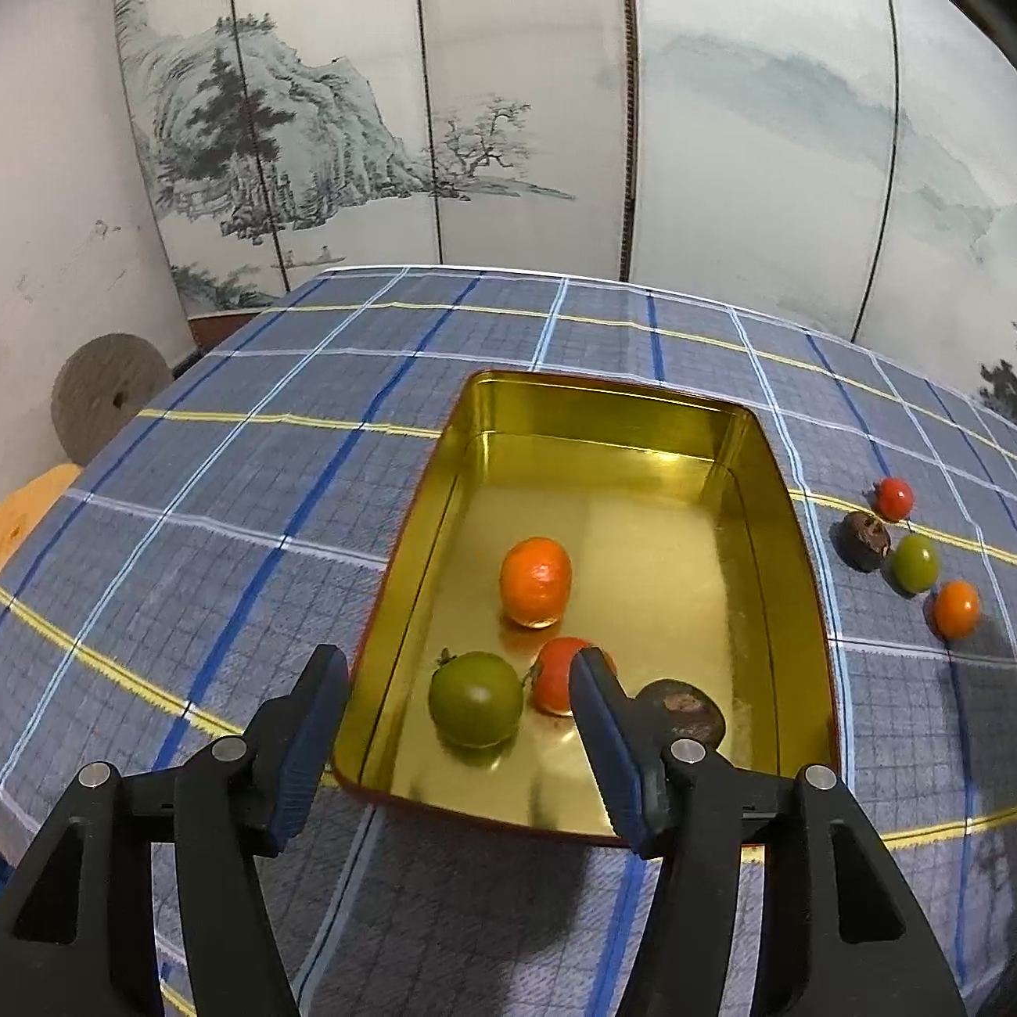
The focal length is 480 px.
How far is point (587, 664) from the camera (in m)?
0.10
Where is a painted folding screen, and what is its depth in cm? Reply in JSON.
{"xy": [533, 141], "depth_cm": 70.1}
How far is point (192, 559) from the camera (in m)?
0.26
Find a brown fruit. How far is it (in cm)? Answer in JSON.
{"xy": [681, 709], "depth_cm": 15.6}
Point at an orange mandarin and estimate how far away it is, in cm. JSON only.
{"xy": [534, 581], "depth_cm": 19.3}
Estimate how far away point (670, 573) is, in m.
0.23
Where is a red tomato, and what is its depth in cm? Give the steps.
Position in the image: (554, 675)
Opposite edges: (544, 711), (567, 636)
Size in pixels = sqrt((567 - 544)**2 + (711 - 636)**2) = 78 px
Actual size ~ 3.0 cm
Depth = focal length * actual size / size in pixels = 480 * 3.0 / 78 = 18.5 cm
